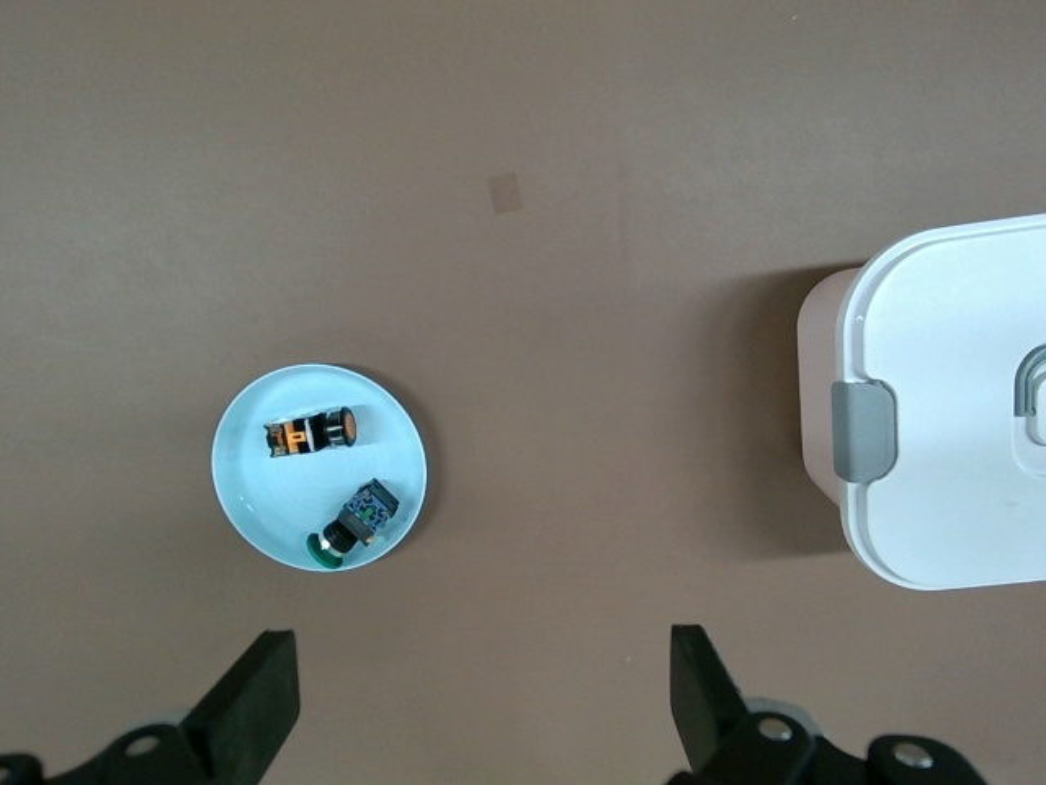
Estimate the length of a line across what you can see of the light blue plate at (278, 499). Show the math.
Actual size ≈ 18.4 cm
Edge pixels: (213, 468), (425, 468)
Size in the image = 425 - 213 = 212 px
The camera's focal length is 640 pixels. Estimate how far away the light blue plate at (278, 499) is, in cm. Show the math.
Depth = focal length × actual size / size in the image = 640 × 18.4 / 212 = 55.5 cm
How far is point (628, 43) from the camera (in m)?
0.500
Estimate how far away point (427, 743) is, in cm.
61.2
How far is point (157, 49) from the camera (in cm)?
50.1
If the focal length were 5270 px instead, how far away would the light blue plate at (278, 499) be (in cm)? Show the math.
Depth = focal length × actual size / size in the image = 5270 × 18.4 / 212 = 457.4 cm
